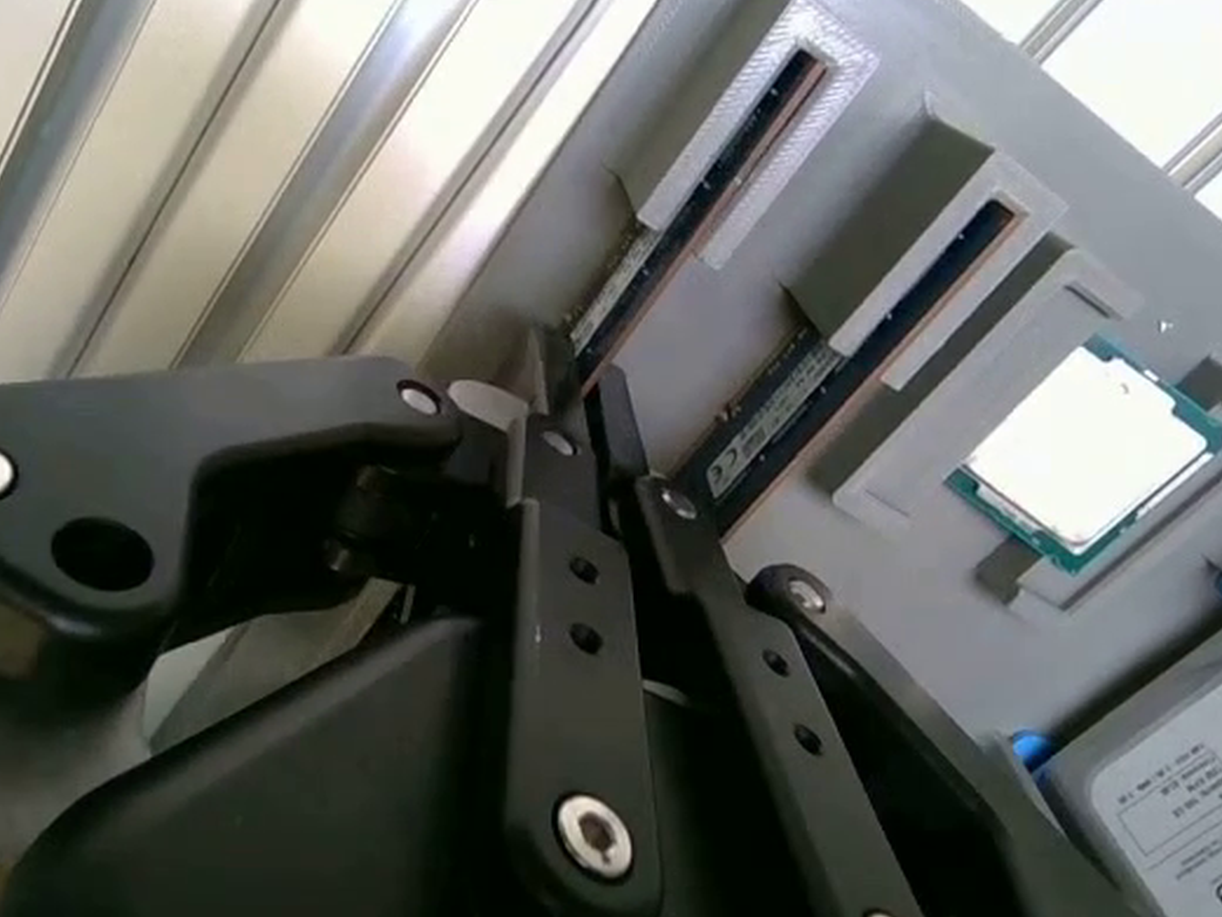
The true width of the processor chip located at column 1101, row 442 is 36 mm.
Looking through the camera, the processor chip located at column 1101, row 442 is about 165 mm away.
